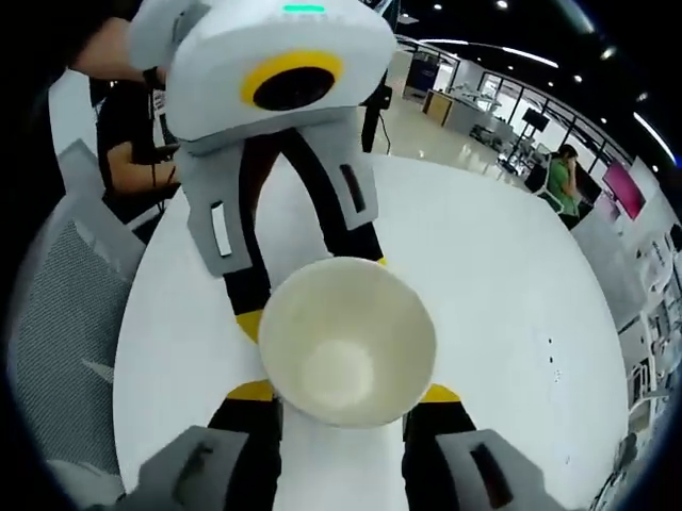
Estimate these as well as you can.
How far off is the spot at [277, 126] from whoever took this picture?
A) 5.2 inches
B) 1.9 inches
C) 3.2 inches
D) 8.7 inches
C
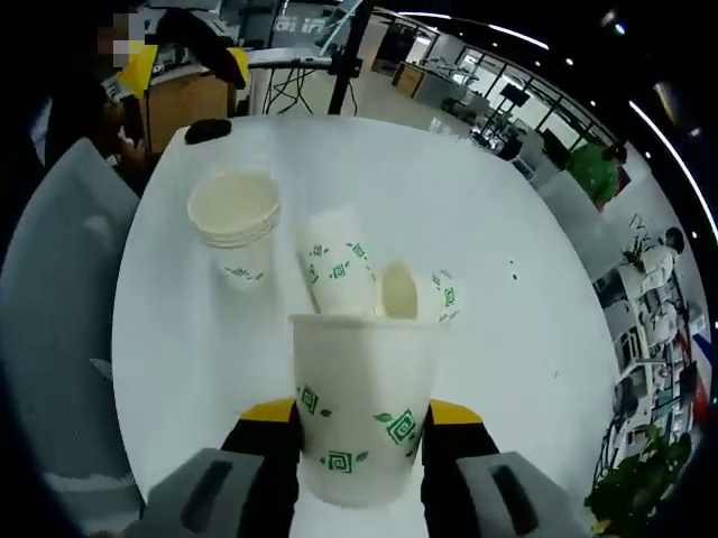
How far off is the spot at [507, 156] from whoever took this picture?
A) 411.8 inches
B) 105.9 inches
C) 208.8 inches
B
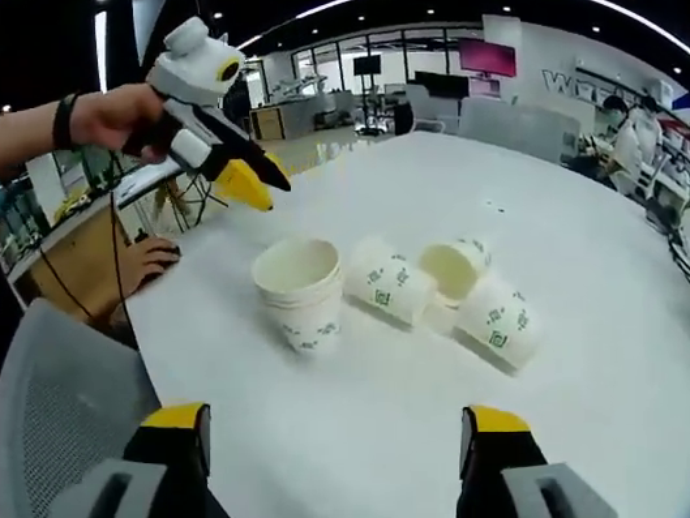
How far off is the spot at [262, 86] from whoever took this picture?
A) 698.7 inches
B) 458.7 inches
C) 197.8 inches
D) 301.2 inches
C
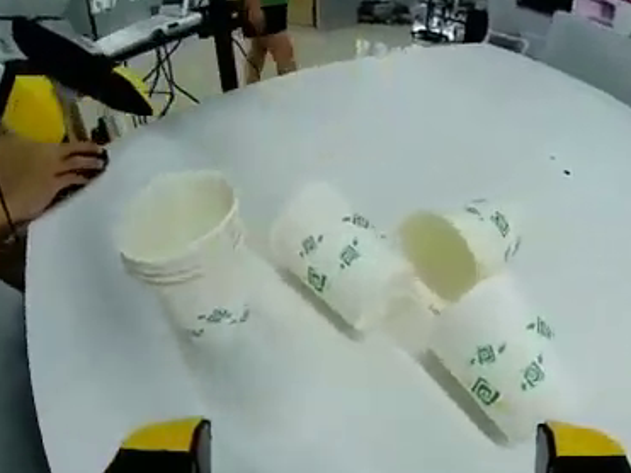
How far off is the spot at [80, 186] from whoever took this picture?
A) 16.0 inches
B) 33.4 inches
A
